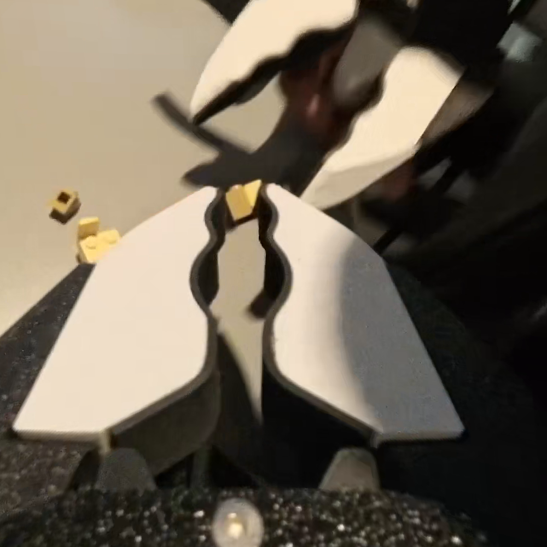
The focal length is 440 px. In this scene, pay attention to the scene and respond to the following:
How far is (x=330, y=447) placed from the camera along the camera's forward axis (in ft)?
0.234

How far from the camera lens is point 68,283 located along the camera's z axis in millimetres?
87

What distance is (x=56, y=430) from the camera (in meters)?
0.063

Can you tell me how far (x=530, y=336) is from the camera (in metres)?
0.190

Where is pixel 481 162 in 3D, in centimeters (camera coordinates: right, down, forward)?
(11.7, -6.5, 25.2)

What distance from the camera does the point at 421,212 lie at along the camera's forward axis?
258 mm

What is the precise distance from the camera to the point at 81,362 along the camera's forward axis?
0.073 meters

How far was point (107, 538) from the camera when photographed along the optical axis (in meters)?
0.050

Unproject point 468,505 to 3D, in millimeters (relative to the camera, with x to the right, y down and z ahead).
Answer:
(24, 28, 60)

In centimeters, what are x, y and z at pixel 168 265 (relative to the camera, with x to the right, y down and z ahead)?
(-2.3, -0.2, 9.3)

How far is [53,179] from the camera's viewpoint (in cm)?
19.8

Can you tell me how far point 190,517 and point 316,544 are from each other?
0.56 inches

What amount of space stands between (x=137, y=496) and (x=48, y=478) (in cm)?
1.4

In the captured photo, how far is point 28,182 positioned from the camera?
192mm
